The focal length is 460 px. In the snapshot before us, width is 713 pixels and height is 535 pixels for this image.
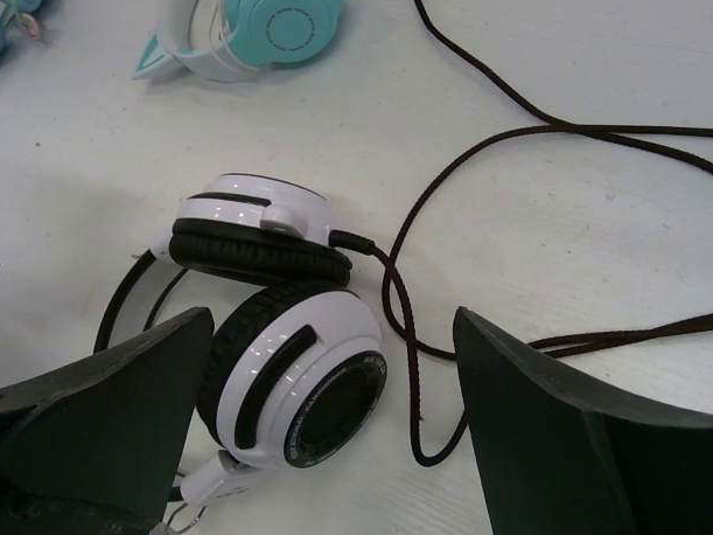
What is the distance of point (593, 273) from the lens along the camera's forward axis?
0.250 meters

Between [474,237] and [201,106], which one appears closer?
[474,237]

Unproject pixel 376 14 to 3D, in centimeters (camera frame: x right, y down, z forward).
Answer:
(1.5, -19.2, 34.7)

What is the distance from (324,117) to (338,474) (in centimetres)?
24.2

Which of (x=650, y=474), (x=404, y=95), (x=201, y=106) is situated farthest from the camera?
(x=201, y=106)

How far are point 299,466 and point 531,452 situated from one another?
14.9cm

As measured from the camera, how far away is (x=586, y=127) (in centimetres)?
27.0

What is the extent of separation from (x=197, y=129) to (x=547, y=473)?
0.367 m

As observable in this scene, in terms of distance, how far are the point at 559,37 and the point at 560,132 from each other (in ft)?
0.225

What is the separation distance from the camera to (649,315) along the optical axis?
23.6 cm

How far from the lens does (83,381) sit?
0.085 m

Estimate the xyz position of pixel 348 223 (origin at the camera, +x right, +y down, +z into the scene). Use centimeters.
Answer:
(-0.6, -2.9, 30.6)

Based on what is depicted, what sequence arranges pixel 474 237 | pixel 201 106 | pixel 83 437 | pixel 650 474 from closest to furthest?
pixel 650 474 → pixel 83 437 → pixel 474 237 → pixel 201 106

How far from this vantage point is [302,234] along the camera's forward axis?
21.8 cm

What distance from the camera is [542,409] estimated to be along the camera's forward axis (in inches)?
3.39

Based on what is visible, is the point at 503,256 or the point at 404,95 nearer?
the point at 503,256

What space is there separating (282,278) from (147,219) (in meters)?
0.199

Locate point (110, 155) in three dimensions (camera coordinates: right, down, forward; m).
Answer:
(-0.218, -0.099, 0.400)

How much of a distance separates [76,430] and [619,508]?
86 mm

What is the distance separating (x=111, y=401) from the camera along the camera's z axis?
8.8 cm

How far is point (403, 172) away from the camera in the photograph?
0.996 ft

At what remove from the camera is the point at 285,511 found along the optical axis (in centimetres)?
26.8

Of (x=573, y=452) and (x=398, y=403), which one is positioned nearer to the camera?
(x=573, y=452)
